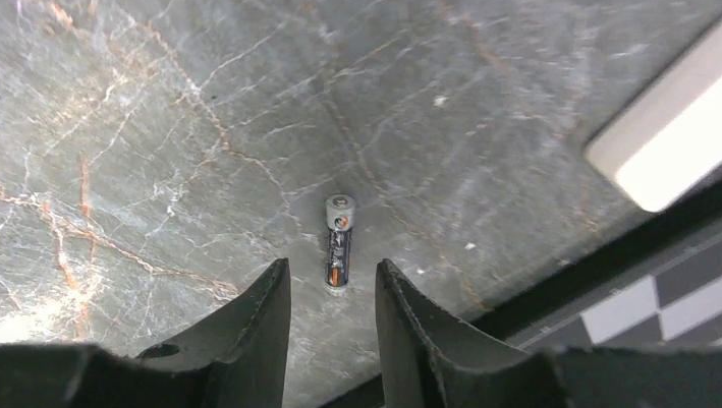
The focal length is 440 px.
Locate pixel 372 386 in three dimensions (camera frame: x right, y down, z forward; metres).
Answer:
(0.006, 0.096, 0.228)

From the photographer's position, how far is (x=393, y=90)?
0.459ft

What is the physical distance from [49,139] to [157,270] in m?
0.057

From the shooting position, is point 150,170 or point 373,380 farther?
point 373,380

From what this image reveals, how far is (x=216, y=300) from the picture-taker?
17.2 centimetres

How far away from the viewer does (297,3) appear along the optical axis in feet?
0.387

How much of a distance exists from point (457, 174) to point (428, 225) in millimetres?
24

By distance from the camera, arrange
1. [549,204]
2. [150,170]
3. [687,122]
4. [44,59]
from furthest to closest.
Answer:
[549,204]
[687,122]
[150,170]
[44,59]

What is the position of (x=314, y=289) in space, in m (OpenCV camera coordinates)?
(-0.020, 0.036, 0.183)

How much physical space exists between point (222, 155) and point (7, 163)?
60mm

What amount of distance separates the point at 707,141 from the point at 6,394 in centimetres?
19.9

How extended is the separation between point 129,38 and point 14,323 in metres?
0.117

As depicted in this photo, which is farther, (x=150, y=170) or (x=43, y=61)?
(x=150, y=170)

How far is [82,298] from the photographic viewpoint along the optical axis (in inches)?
6.07

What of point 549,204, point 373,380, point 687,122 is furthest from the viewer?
point 373,380

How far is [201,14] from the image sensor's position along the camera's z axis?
0.113 metres

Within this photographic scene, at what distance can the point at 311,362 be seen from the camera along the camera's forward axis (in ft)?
0.694

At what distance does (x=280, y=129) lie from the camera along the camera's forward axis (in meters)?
0.137

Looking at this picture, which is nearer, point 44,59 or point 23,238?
point 44,59

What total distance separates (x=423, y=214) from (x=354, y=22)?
0.257ft

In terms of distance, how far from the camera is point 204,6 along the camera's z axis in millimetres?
112

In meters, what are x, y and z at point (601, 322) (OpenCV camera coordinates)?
(0.117, 0.058, 0.218)

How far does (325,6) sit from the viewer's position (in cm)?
12.0
